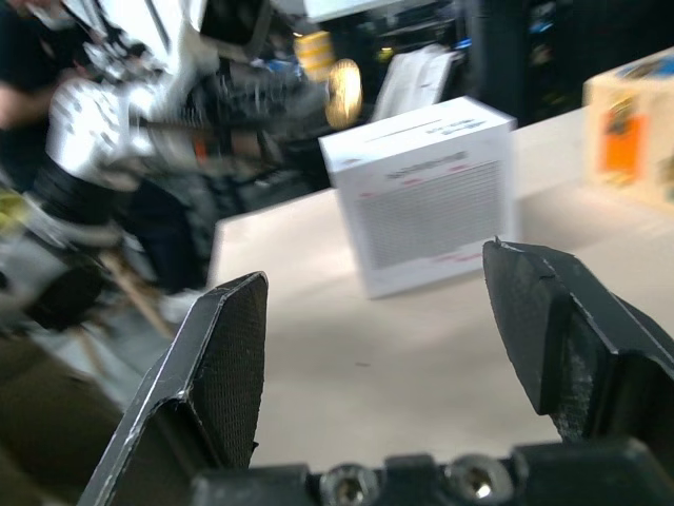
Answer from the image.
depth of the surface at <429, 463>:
57 mm
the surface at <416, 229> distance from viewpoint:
398 mm
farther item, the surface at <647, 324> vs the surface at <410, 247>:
The surface at <410, 247>
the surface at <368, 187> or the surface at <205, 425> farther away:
The surface at <368, 187>
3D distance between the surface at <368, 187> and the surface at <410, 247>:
76 mm
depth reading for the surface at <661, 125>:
388 mm
